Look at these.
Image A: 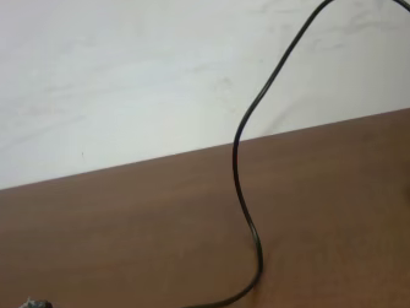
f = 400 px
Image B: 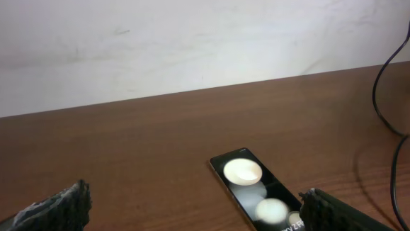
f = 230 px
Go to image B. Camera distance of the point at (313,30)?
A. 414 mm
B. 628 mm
B
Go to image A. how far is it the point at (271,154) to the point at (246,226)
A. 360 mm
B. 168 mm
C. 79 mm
B
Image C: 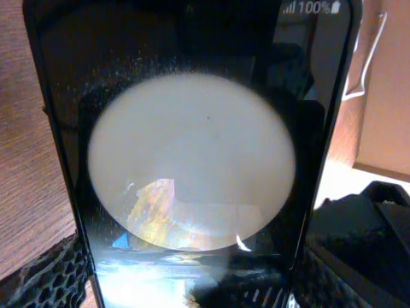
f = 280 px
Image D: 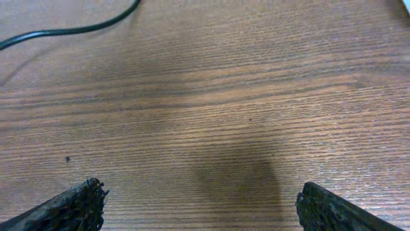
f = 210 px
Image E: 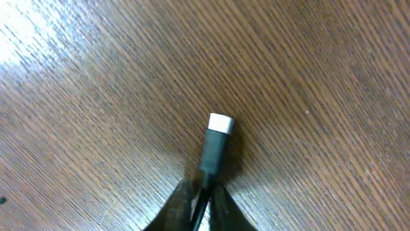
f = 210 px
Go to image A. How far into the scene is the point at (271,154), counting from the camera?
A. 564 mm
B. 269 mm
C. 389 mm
A
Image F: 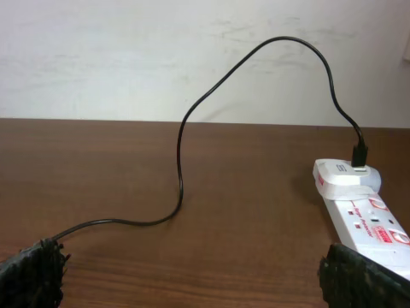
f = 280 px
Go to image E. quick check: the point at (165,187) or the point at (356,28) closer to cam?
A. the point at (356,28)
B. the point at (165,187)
A
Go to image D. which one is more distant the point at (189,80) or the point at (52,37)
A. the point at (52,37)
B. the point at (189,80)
A
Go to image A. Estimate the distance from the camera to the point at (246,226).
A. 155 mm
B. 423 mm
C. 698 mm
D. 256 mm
B
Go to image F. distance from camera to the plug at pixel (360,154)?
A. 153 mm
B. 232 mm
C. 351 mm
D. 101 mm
C
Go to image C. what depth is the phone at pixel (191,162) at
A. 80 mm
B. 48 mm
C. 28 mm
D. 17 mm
A
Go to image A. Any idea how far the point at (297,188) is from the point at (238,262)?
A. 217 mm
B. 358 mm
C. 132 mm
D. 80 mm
C
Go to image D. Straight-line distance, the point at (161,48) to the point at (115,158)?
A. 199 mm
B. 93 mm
B
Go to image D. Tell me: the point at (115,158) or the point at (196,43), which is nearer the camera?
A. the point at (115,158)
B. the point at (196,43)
A
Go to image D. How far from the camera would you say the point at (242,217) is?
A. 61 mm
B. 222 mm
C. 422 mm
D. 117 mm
D
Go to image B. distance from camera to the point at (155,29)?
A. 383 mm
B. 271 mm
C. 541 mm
C
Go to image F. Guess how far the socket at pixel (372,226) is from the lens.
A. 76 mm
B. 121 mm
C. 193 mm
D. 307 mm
D
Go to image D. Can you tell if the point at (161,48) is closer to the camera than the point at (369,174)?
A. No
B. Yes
A
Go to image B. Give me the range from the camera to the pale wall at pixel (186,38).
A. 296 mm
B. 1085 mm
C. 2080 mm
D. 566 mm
D
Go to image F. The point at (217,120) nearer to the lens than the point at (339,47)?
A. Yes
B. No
B
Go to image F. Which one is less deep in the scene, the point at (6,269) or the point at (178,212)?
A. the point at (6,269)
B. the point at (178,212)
A
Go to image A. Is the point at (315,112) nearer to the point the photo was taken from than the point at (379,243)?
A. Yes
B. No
B
